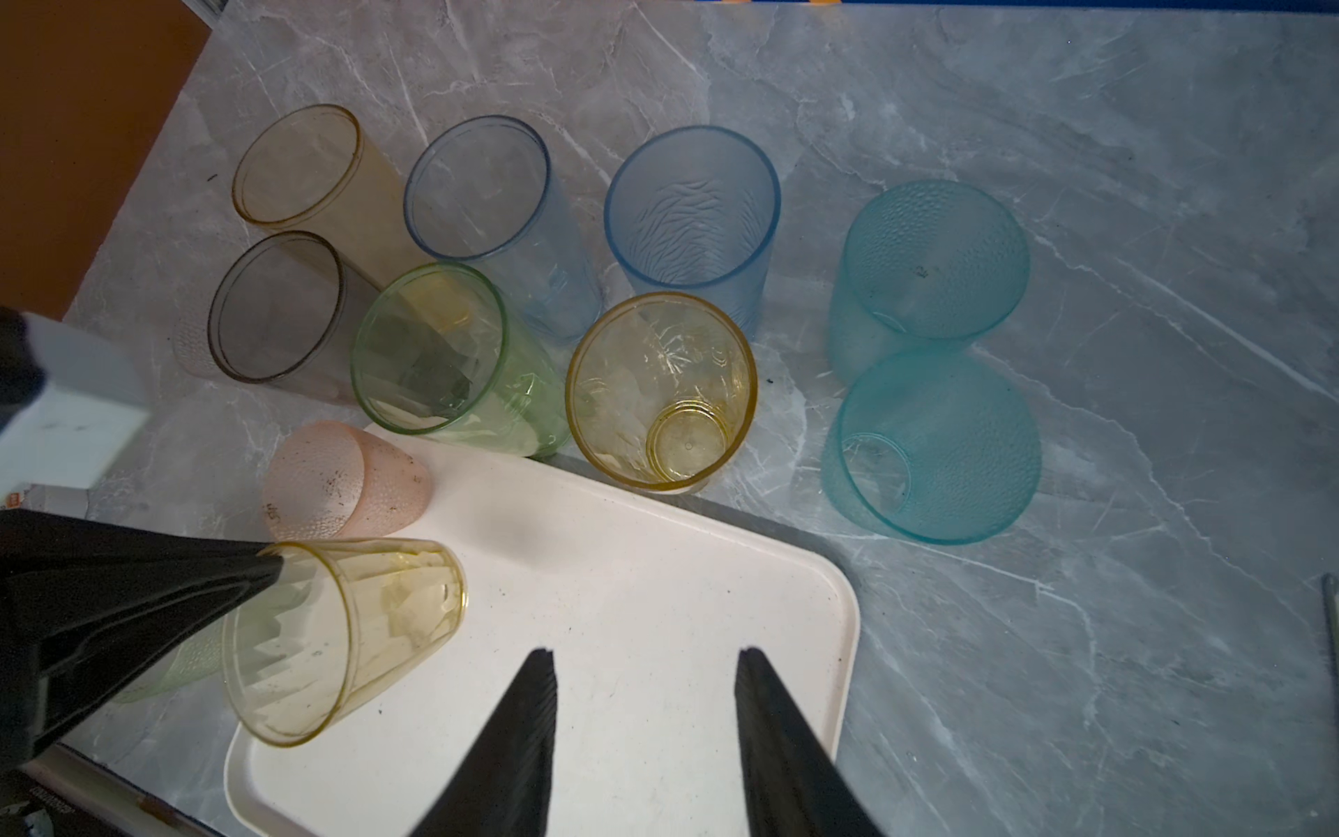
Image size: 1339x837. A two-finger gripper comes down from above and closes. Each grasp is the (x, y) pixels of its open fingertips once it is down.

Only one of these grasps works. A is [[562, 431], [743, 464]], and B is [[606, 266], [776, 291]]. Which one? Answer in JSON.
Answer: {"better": "B", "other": "off_balance"}

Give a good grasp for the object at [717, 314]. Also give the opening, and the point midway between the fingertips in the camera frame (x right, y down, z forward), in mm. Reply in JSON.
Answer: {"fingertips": [[608, 303], [757, 333]], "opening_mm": 79, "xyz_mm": [13, -42, 239]}

